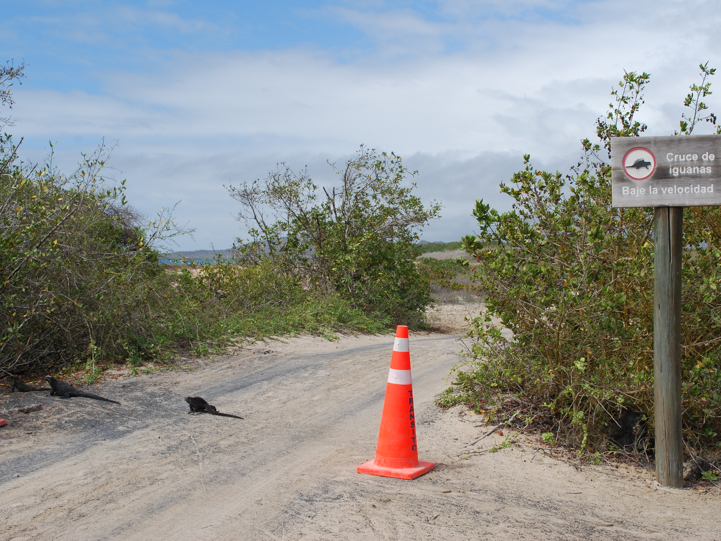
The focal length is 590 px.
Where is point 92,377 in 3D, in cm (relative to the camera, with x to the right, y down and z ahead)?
(-333, 134, 746)

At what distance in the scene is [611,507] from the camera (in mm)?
4007

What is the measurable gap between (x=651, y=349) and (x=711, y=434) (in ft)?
3.36

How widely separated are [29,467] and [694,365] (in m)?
5.53

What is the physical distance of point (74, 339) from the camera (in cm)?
816

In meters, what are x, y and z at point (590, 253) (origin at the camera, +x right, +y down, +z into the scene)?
(2.05, -0.15, 5.25)

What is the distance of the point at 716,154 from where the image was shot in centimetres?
429

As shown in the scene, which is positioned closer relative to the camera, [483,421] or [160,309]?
[483,421]

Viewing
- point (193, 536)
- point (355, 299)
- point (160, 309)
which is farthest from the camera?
point (355, 299)

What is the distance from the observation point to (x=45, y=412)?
19.8 feet

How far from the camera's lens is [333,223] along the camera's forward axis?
656 inches

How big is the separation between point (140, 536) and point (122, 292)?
5872 mm

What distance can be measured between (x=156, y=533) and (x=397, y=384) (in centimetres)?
189

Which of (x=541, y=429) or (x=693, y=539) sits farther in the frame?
(x=541, y=429)

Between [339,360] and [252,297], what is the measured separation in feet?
16.2

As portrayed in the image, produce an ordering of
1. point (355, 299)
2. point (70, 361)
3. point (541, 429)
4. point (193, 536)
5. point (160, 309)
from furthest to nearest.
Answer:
1. point (355, 299)
2. point (160, 309)
3. point (70, 361)
4. point (541, 429)
5. point (193, 536)

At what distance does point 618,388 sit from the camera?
5.10m

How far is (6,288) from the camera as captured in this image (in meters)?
7.22

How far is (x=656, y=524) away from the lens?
372 centimetres

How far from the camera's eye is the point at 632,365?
5213 millimetres

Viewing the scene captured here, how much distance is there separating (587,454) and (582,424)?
31cm

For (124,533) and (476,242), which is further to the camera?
(476,242)

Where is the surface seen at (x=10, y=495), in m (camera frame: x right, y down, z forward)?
(-2.35, 1.51, 4.04)
